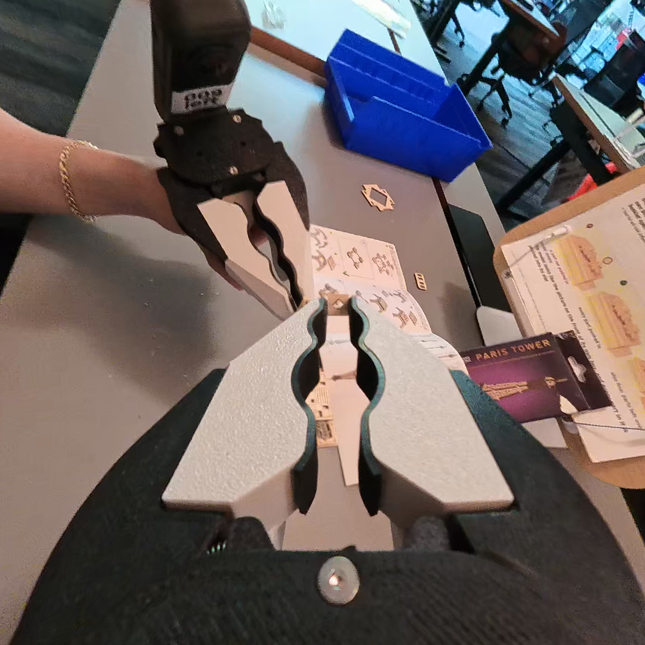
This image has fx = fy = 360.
(1) Kindly provide the distance between the cap at (337, 303) and point (370, 232).
a. 435 mm b. 1548 mm c. 2920 mm d. 821 mm
Solution: a.
(2) which is deeper point (421, 319) or the cap at (337, 303)
a. point (421, 319) b. the cap at (337, 303)
Solution: a.
(3) Need depth of point (136, 75) from the camera.
a. 858 mm b. 508 mm
Solution: b.
(4) Estimate depth: point (526, 579).
a. 22 mm b. 10 mm c. 104 mm d. 48 mm
Solution: d.
(5) i need the depth for point (370, 232)
a. 558 mm b. 262 mm
Solution: a.
(6) Need depth of point (0, 471) from the camera.
a. 250 mm b. 54 mm c. 116 mm
Solution: a.
